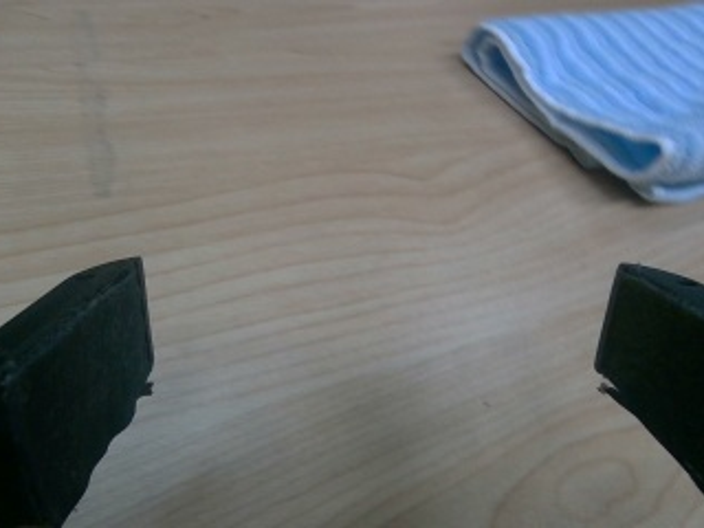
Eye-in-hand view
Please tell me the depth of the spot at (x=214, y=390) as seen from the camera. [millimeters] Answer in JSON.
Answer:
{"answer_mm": 130}
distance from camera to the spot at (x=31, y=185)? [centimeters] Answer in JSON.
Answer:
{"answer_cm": 16.8}
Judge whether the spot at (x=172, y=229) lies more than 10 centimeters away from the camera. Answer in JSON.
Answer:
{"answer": true}
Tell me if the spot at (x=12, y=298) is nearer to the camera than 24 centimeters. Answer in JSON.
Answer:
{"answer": true}
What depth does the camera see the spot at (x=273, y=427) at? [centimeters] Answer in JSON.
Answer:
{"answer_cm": 12.5}
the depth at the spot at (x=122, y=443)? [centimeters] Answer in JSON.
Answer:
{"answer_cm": 11.7}
